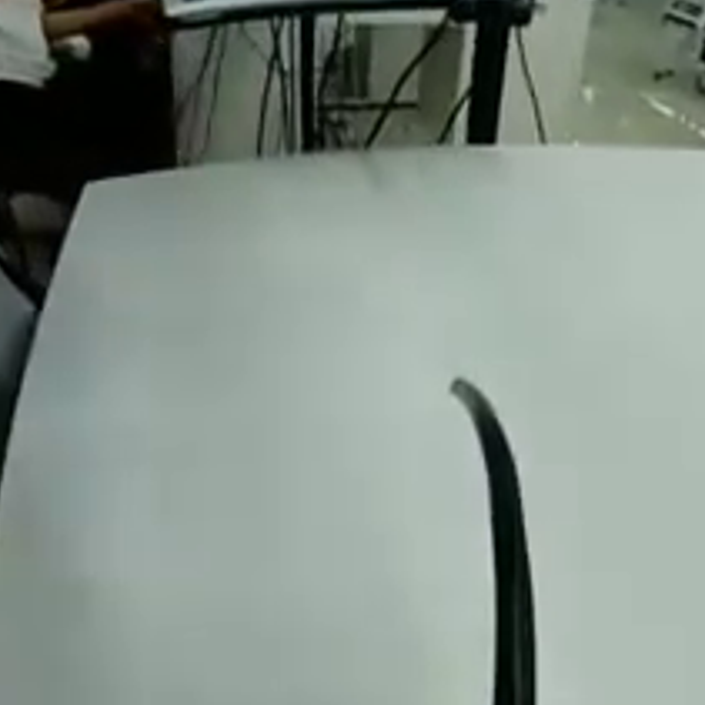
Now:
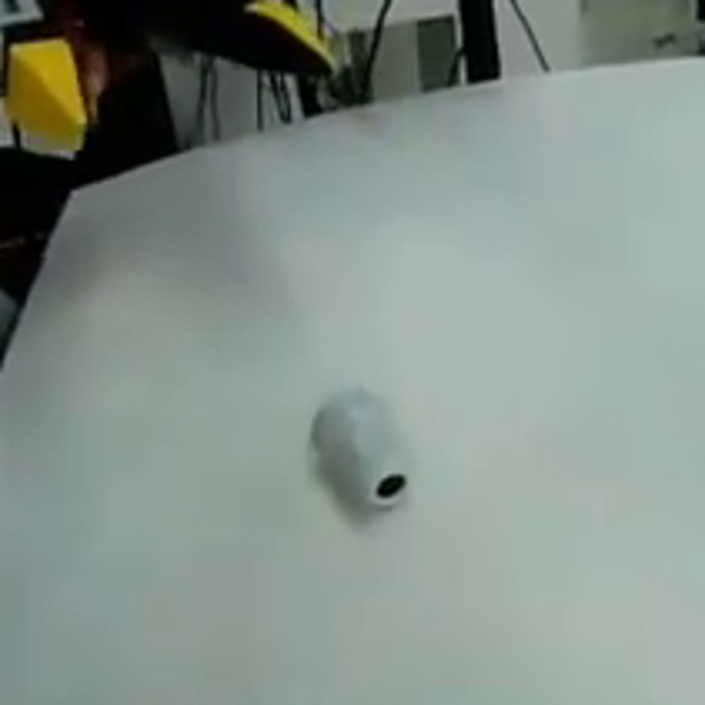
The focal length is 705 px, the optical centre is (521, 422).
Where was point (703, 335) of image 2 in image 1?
[631, 462]
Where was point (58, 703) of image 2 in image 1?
[92, 699]
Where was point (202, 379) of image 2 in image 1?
[213, 426]
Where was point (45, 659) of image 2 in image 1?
[79, 660]
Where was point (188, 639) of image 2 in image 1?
[204, 661]
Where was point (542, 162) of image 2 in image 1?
[525, 251]
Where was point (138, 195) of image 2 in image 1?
[151, 203]
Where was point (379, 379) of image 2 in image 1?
[364, 458]
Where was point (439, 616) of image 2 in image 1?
[399, 670]
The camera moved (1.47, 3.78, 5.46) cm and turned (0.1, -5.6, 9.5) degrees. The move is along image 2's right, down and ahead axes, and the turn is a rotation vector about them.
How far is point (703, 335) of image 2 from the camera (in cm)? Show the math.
Match in image 1: (631, 462)
Lens distortion: small
Without the rotation = (631, 462) rotated by (-0.1, 5.6, -9.5) degrees = (708, 439)
Parallax in y = 439 - 335 = 104 px
Pixels from centre = 439 - 422 = 17 px
Depth = (focal length · move down - pixels from centre · move ahead) / parallax = (705 · 3.78 - 17 · 5.46) / 104 = (2664.9 - 92.82) / 104 = 2572.08 / 104 = 24.7 cm
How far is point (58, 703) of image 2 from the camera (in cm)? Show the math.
Match in image 1: (92, 699)
Lens distortion: too large to triangulate
Estimated depth ≈ 14.0 cm
